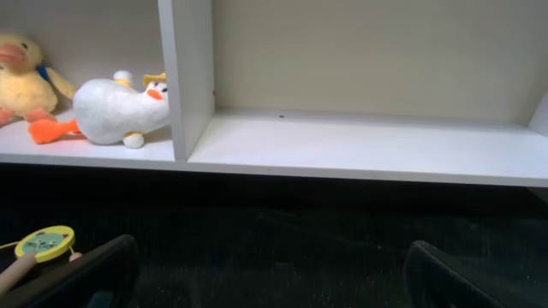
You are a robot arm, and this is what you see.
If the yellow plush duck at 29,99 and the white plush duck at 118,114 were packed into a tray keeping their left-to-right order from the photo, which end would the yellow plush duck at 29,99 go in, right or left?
left
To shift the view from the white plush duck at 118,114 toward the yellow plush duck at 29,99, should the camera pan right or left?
left
